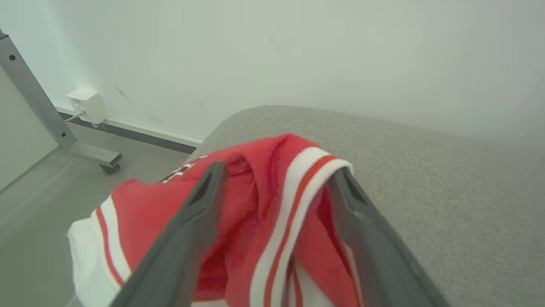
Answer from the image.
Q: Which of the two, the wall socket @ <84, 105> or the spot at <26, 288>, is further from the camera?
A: the wall socket @ <84, 105>
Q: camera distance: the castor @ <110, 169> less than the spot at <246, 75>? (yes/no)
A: no
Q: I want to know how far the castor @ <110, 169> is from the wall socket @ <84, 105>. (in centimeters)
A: 20.5 cm
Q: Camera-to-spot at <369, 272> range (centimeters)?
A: 7.0 cm
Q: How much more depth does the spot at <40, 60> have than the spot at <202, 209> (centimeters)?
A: 61.3 cm
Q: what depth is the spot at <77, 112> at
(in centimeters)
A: 73.6 cm
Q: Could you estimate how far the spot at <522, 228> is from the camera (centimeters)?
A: 18.6 cm
